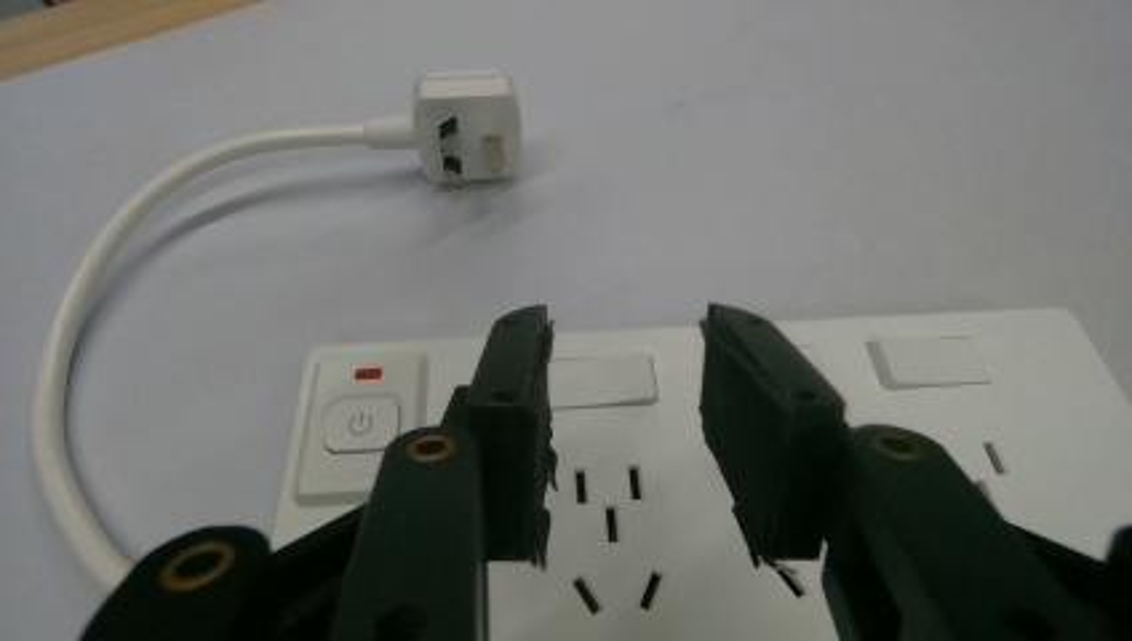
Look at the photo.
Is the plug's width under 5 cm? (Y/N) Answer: Y.
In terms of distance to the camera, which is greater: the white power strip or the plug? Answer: The plug.
